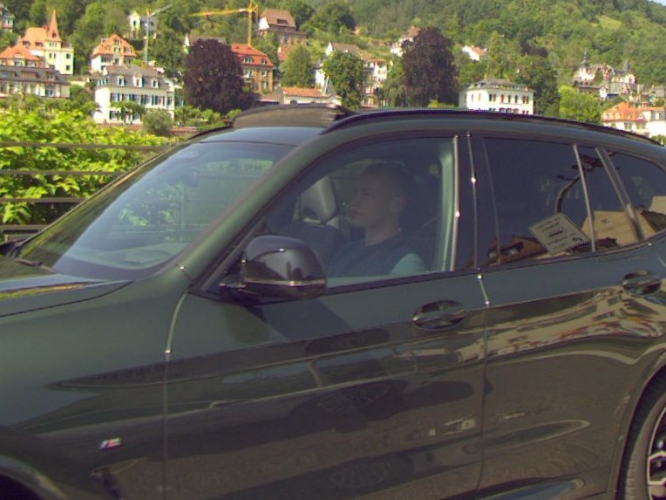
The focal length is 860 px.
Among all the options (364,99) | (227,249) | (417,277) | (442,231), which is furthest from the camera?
(442,231)

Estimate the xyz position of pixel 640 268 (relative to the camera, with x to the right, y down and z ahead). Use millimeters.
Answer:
(1173, 64, 3350)

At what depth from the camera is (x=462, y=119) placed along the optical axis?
3126 mm

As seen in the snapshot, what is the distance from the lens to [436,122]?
3.06 meters

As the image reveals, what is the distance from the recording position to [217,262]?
2401 mm

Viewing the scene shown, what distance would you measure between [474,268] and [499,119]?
58 centimetres

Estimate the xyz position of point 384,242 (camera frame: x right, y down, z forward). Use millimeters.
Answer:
(197, -32, 3321)

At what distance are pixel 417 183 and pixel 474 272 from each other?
55 centimetres

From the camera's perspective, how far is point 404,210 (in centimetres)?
333

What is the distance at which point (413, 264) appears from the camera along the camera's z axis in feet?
10.5

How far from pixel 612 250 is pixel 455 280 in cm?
75

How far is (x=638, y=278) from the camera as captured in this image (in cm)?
338

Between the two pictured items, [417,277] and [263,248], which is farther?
[417,277]

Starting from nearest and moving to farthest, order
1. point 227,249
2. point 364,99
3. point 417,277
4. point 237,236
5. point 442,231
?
1. point 237,236
2. point 227,249
3. point 417,277
4. point 364,99
5. point 442,231

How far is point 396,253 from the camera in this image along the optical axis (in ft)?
10.7

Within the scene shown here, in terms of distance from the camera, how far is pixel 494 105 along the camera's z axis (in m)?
3.44

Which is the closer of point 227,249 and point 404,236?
point 227,249

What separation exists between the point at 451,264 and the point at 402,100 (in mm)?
661

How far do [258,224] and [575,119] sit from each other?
1.54m

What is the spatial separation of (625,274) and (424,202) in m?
0.82

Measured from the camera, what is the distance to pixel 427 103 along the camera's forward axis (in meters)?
3.47

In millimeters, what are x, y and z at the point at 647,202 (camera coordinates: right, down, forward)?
(1286, -188, 3559)

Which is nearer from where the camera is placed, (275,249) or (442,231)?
(275,249)
